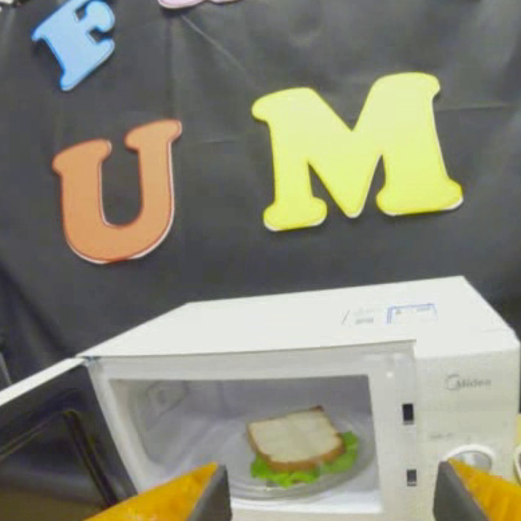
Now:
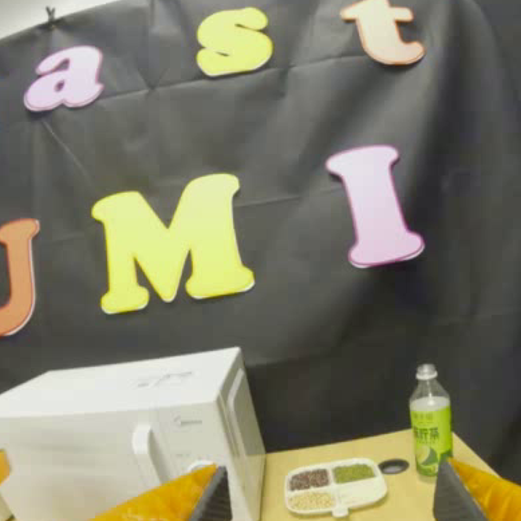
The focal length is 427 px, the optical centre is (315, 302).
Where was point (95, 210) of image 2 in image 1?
[257, 109]
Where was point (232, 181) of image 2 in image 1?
[431, 81]
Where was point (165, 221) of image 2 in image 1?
[348, 122]
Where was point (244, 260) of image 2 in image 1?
[450, 172]
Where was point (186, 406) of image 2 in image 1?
[464, 353]
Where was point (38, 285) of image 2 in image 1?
[178, 197]
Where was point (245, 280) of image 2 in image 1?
[452, 196]
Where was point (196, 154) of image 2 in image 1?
[382, 51]
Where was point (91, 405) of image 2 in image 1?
[294, 347]
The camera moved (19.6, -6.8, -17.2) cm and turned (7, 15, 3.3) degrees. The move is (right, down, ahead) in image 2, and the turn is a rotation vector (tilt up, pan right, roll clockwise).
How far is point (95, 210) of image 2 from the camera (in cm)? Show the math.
Match in image 1: (257, 109)
Lens distortion: too large to triangulate
Estimated depth ≈ 88.7 cm
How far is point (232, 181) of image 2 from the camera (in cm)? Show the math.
Match in image 1: (431, 81)
Lens distortion: too large to triangulate
Estimated depth ≈ 93.0 cm
